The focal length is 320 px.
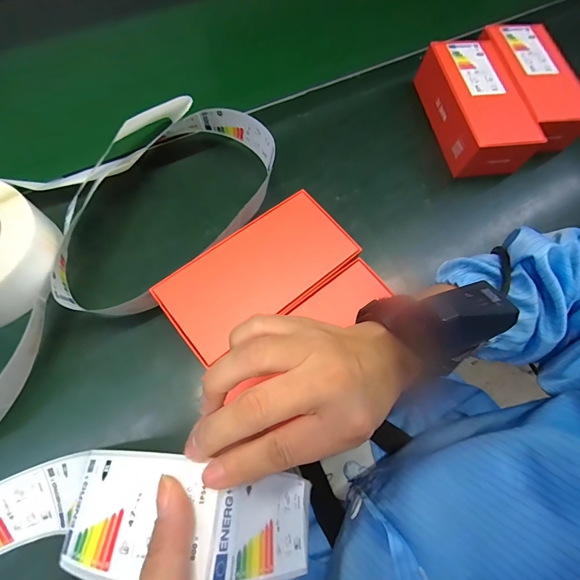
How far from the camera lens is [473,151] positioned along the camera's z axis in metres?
0.379

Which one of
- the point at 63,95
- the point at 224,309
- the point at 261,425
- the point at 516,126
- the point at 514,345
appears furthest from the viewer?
the point at 63,95

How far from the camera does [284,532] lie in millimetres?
197

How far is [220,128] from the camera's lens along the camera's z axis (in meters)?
0.393

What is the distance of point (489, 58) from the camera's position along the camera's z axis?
0.422 meters

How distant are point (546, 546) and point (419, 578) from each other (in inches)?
2.69

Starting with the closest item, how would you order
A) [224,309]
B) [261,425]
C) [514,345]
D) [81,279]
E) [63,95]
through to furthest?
[261,425]
[514,345]
[224,309]
[81,279]
[63,95]

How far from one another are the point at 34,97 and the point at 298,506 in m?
2.526

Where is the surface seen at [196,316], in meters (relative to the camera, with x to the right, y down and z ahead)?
(-0.081, 0.023, 0.278)

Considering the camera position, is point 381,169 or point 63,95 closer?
point 381,169

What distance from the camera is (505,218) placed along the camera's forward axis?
40.4cm

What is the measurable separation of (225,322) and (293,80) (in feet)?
2.659

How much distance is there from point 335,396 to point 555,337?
0.171 metres

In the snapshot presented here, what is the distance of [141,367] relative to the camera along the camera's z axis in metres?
0.312

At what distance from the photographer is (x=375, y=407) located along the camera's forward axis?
15.7 centimetres

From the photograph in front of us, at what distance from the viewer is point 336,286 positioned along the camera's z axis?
301 millimetres

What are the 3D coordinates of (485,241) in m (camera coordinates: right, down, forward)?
(0.243, -0.060, 0.397)

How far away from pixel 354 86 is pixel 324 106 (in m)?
0.062

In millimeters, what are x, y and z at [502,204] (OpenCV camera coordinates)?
(273, -110, 410)

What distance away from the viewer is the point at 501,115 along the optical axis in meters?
0.390

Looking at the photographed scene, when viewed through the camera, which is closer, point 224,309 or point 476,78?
point 224,309

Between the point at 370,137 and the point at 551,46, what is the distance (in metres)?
0.275
